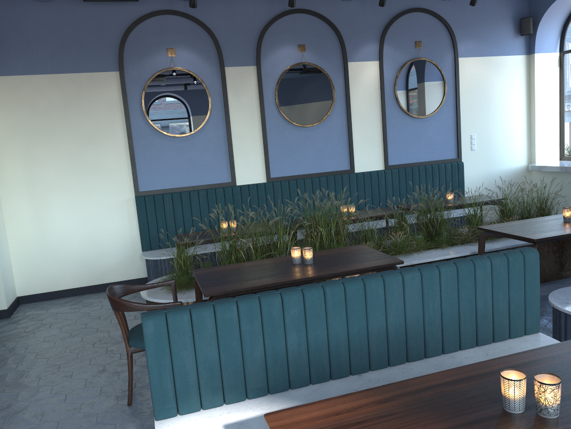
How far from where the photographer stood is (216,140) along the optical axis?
21.1 ft

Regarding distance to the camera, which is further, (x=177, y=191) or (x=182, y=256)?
(x=177, y=191)

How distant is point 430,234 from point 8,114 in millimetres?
4959

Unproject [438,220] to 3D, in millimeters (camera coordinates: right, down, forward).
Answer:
(1601, 61, 5172)

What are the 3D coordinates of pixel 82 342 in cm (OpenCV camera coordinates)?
(-188, 118, 458)

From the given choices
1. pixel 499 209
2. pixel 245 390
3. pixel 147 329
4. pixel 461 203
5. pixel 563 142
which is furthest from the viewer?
pixel 563 142

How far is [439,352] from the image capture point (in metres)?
2.69

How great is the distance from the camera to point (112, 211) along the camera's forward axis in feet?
20.2

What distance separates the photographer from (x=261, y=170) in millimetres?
6665

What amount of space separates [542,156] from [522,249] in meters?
5.82

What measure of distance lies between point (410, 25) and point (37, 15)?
191 inches

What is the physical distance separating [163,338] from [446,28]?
21.7 feet

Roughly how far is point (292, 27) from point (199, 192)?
2519 mm

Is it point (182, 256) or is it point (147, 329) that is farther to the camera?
point (182, 256)

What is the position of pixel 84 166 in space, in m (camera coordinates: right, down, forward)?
(-2.45, -0.59, 6.02)

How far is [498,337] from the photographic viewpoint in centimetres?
280

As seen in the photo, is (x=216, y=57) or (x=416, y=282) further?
(x=216, y=57)

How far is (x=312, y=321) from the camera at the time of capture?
2.45 metres

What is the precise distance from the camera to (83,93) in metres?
5.92

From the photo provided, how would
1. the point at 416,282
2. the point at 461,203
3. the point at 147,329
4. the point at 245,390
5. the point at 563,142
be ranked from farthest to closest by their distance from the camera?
the point at 563,142 > the point at 461,203 > the point at 416,282 > the point at 245,390 > the point at 147,329

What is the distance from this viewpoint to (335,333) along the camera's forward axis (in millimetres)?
2495

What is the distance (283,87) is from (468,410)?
5.54 meters

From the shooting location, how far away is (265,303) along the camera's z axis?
2.37m
